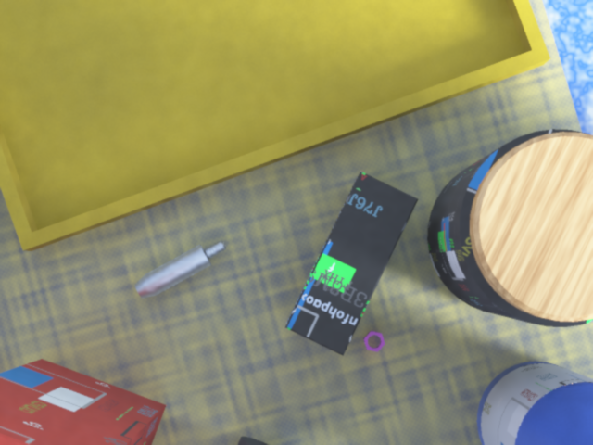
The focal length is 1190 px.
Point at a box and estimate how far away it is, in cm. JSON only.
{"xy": [351, 263], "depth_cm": 53.4}
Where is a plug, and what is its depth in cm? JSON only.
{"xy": [177, 270], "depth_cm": 59.9}
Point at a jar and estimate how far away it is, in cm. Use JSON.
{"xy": [521, 230], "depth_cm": 45.7}
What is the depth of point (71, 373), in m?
0.599
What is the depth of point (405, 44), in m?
0.611
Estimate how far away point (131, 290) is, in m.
0.611
